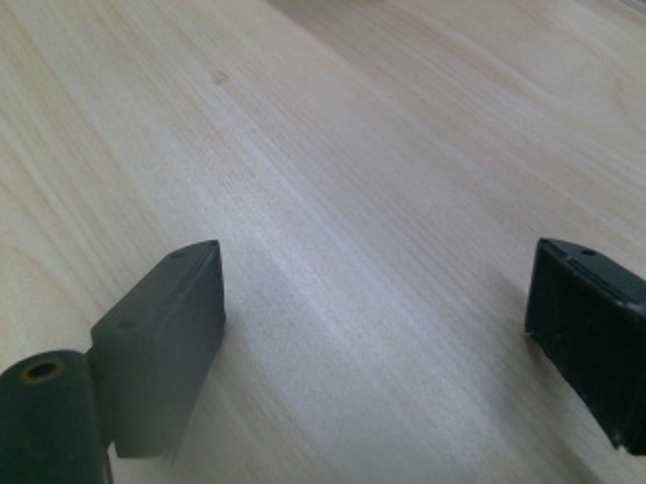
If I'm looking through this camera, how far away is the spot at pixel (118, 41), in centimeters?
16.0 cm.
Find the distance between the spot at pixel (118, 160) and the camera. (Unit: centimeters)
13.1 cm.
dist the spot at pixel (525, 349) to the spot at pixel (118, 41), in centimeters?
16.6 cm.
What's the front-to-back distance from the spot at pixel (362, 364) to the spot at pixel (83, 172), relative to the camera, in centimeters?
3.1 cm.
